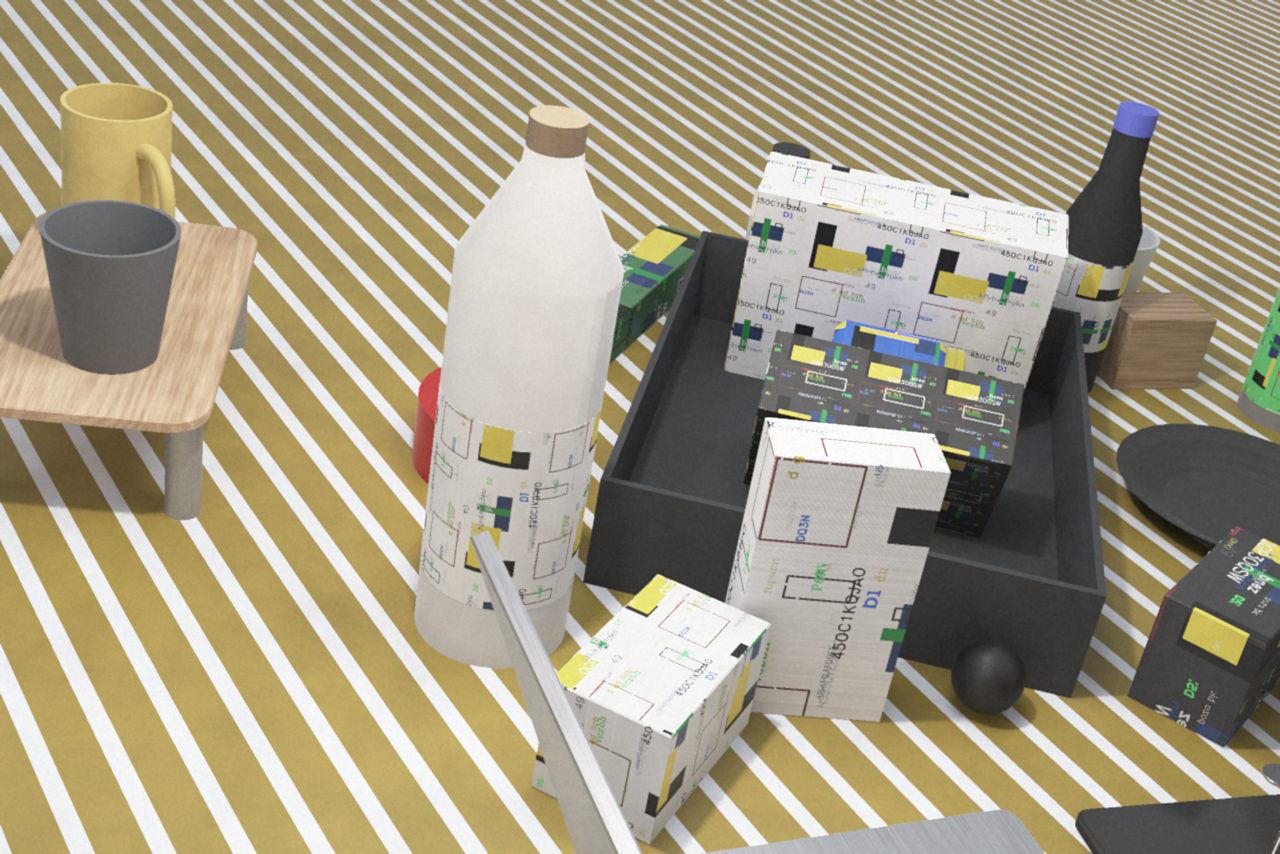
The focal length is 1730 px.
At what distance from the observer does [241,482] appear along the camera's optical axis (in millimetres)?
1096

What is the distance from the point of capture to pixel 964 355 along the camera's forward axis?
122.1cm

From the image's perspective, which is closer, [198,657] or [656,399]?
[198,657]

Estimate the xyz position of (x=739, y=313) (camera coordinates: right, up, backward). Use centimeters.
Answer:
(7.4, 8.4, -129.0)

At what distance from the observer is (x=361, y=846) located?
0.840m

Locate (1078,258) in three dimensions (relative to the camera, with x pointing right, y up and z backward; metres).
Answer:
(0.336, 0.129, -1.331)

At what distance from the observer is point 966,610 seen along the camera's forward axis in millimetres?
1018

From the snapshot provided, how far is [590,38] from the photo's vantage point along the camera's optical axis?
1.995 m

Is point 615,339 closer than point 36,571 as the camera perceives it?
No

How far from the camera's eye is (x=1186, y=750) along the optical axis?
1.007 meters

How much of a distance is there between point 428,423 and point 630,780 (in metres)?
0.334

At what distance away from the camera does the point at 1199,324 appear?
1.396 metres

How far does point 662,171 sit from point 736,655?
0.852m

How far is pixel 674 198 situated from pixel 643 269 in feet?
0.840

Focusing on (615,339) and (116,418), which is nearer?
(116,418)

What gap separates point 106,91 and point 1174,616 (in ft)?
2.471

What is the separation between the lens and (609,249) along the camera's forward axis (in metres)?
0.883
